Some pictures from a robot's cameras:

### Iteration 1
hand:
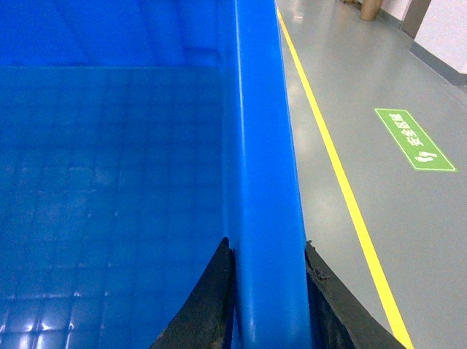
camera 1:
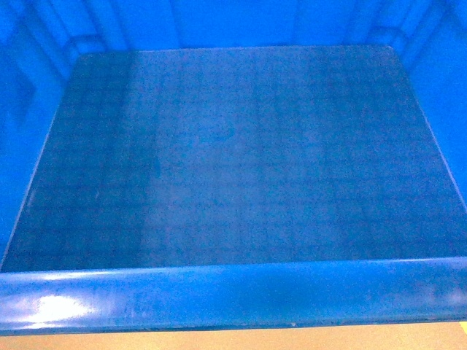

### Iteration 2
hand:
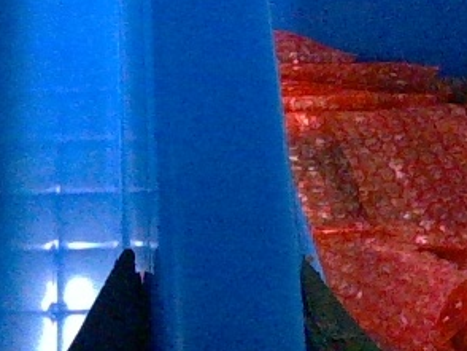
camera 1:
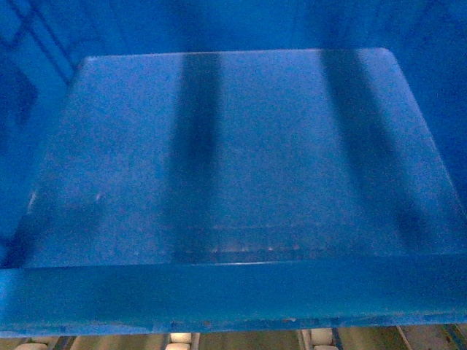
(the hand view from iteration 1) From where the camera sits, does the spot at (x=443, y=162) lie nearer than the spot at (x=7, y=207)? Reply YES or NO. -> NO

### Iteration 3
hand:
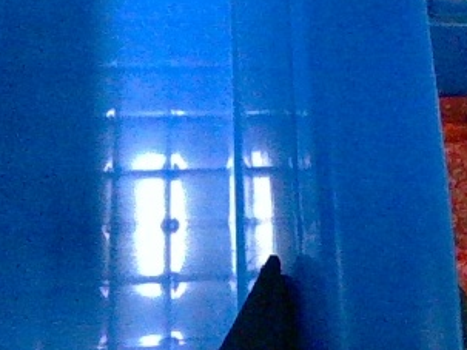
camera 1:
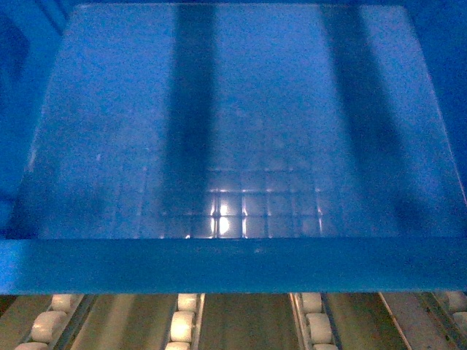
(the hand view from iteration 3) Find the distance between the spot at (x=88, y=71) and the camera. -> 23.7 centimeters
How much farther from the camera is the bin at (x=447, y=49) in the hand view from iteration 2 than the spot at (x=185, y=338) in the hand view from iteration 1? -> 45.0 centimeters
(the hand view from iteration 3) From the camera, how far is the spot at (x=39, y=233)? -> 23.2 centimeters
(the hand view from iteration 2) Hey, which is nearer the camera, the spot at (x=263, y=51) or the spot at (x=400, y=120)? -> The spot at (x=263, y=51)
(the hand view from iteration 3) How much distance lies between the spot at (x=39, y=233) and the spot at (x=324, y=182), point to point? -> 17.9 centimeters
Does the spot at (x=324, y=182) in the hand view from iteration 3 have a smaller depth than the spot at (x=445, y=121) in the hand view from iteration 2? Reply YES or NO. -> YES
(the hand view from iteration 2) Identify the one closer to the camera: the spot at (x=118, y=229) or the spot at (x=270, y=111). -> The spot at (x=270, y=111)
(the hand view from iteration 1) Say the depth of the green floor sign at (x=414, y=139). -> 191.7 centimeters
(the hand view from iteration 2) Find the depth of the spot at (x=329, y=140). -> 41.0 centimeters
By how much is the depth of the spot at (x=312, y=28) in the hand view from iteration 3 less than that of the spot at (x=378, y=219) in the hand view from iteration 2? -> 28.9 centimeters
